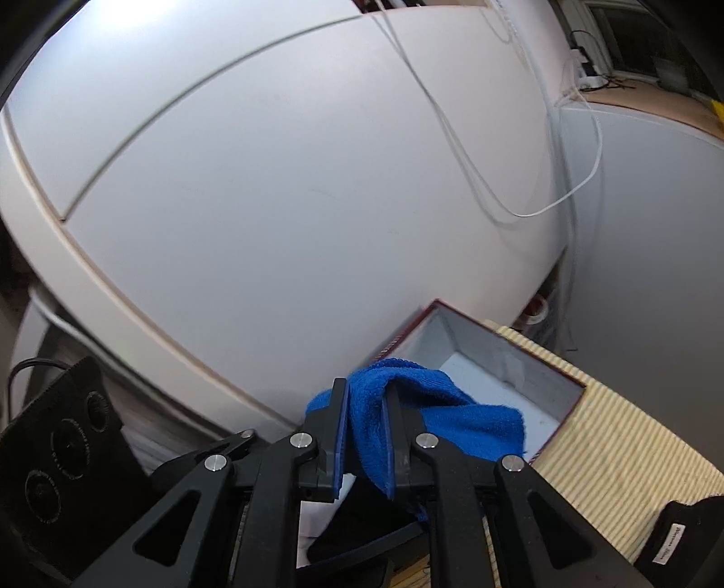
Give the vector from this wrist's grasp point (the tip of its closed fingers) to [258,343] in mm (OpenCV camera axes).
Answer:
(-92, -11, 99)

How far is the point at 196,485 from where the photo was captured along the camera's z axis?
0.055m

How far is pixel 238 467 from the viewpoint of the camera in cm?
7.0

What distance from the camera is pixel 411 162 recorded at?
23.3 centimetres

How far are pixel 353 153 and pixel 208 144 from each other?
0.379 ft

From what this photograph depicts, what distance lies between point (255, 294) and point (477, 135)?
29.3 centimetres

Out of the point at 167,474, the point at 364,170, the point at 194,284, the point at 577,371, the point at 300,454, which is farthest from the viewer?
the point at 577,371

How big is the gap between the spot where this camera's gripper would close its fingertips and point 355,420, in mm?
26

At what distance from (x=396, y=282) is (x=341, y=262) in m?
0.067

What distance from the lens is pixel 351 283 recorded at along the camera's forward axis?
0.254 metres

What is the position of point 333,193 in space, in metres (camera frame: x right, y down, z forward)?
(-0.024, -0.097, 0.211)

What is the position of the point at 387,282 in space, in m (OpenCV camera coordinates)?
(0.024, -0.031, 0.275)

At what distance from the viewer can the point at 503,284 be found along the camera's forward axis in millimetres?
392

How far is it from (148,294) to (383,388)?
18.2 cm

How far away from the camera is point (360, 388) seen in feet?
0.359

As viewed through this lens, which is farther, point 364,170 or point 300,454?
point 364,170

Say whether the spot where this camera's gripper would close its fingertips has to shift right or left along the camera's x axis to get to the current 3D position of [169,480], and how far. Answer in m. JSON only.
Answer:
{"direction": "left", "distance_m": 0.103}

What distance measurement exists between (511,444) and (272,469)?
9.5 cm

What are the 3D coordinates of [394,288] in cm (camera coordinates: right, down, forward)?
(3.1, -2.6, 28.1)

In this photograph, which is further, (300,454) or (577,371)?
(577,371)

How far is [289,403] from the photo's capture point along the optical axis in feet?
0.885

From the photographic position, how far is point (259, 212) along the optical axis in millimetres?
188

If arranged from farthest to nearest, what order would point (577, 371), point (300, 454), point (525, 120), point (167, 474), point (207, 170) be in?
1. point (525, 120)
2. point (577, 371)
3. point (207, 170)
4. point (167, 474)
5. point (300, 454)

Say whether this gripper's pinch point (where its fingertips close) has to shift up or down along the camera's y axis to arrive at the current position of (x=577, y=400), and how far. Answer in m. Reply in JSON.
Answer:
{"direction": "down", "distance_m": 0.028}

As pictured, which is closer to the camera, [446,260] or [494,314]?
[446,260]

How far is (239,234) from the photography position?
18.6 cm

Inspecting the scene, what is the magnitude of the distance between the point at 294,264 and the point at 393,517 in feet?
0.865
